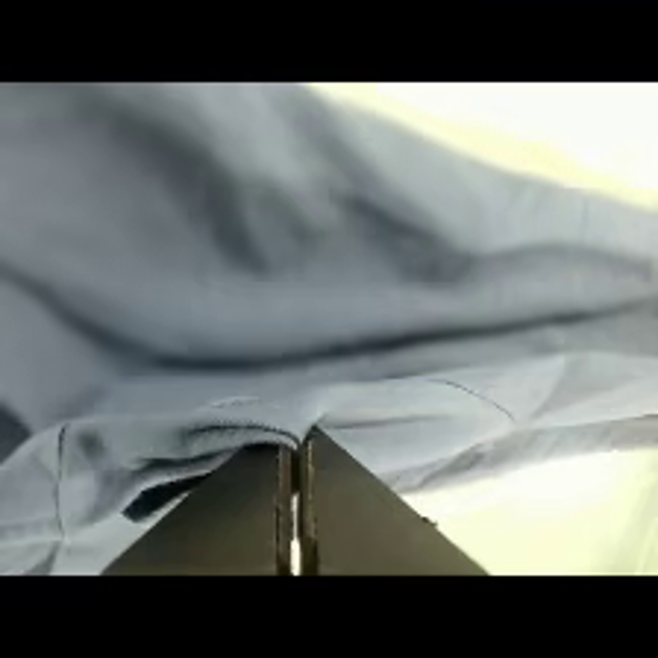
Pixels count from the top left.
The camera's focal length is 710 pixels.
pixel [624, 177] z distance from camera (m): 0.419
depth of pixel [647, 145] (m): 0.427
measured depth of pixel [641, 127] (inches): 16.5
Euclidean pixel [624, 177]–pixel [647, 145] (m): 0.028
